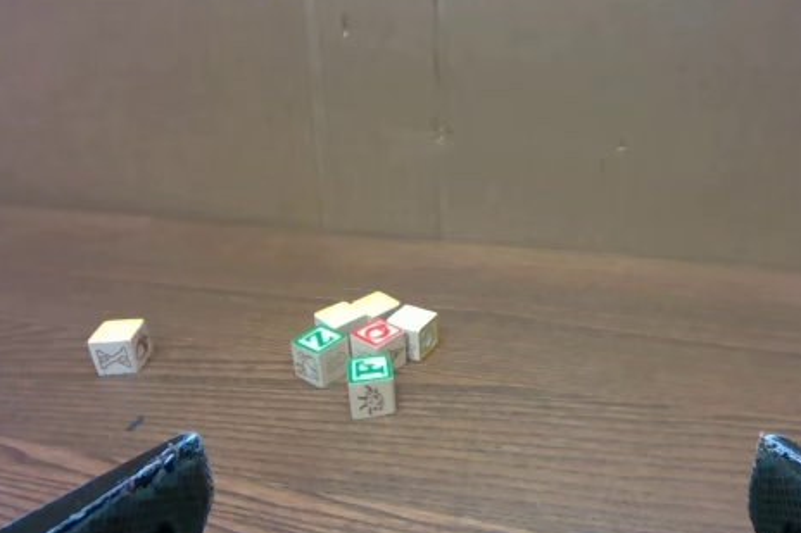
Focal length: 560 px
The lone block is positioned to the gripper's left.
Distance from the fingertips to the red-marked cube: 33.6 centimetres.
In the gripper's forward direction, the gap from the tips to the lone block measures 27.6 centimetres.
